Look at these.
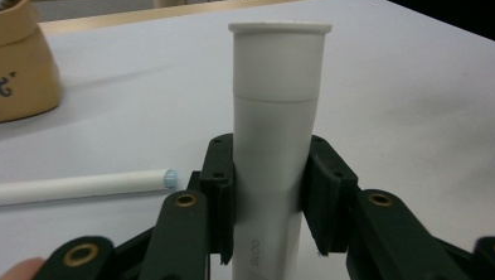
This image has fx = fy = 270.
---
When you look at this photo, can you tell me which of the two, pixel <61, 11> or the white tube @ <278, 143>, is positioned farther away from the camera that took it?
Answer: Pixel <61, 11>.
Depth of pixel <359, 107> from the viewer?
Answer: 0.261 metres.
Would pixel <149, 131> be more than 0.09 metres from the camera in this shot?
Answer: Yep.
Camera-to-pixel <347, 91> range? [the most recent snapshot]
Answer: 0.280 metres.
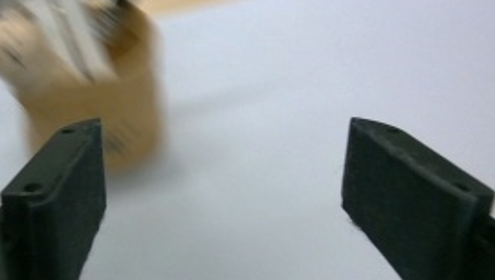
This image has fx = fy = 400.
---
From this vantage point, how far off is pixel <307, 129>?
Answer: 0.264 metres.
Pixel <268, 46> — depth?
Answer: 0.320 metres.
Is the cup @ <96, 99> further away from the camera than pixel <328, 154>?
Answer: Nope.
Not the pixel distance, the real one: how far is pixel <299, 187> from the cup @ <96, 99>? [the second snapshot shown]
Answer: 0.123 metres.
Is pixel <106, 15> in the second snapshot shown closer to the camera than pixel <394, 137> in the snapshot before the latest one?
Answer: Yep.
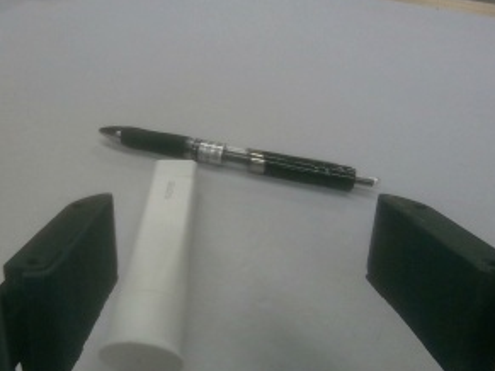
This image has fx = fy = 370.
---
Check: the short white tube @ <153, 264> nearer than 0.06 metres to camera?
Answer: Nope.
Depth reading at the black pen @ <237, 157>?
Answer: 0.194 metres.
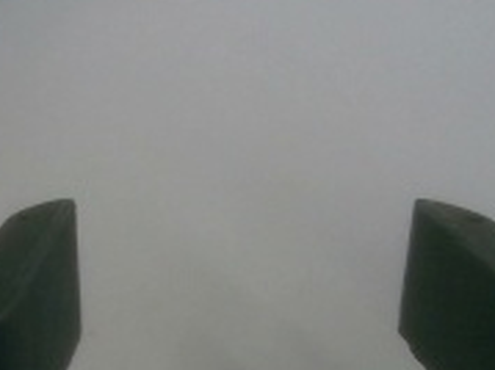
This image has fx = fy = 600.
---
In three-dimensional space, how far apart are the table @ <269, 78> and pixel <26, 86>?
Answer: 0.097 metres.
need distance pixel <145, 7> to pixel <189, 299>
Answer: 0.161 metres.
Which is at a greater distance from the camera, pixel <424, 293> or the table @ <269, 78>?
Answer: The table @ <269, 78>.
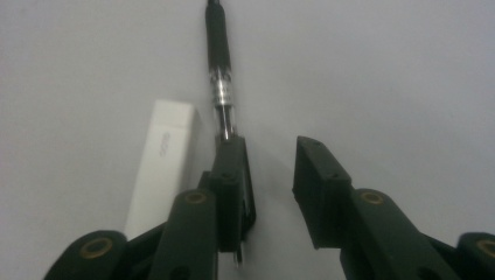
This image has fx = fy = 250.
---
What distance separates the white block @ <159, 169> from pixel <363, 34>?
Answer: 0.135 metres.
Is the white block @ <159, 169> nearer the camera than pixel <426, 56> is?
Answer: Yep.
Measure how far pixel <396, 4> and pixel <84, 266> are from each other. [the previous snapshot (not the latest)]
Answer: 0.182 metres.
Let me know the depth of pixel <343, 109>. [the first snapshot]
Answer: 0.257 metres.
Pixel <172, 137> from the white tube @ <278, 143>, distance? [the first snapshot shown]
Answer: 0.146 metres.
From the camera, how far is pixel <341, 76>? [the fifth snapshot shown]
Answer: 0.141 metres.
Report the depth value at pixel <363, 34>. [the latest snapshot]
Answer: 0.147 metres.
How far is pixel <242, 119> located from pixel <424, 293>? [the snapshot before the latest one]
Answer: 0.133 metres.
